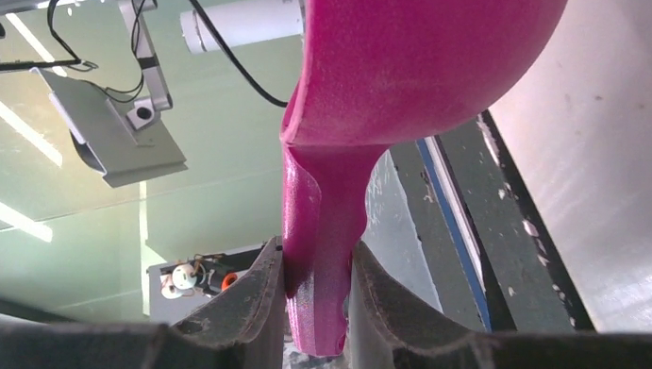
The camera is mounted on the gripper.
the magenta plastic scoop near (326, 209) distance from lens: 0.109 metres
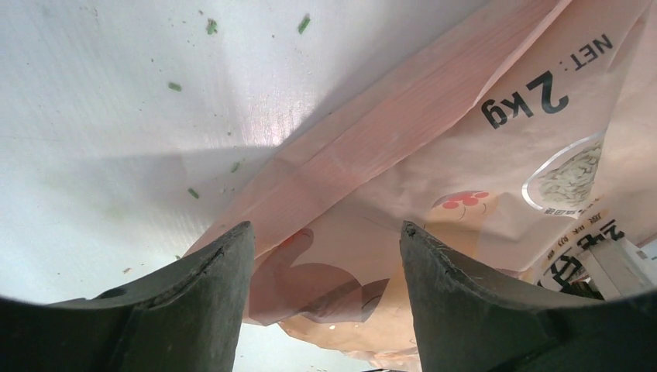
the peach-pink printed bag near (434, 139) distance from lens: 0.148 metres
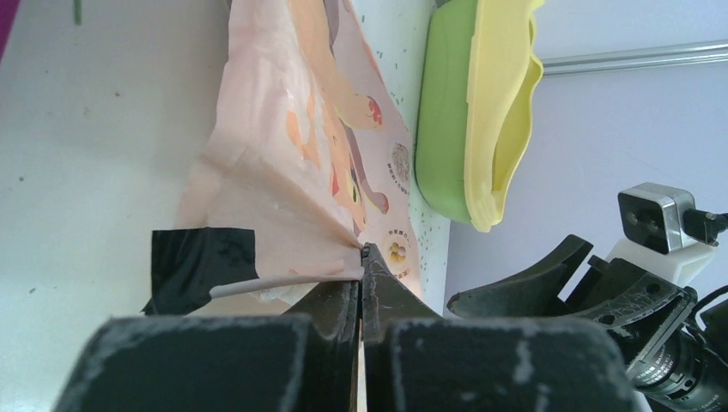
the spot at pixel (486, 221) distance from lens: 0.571 metres
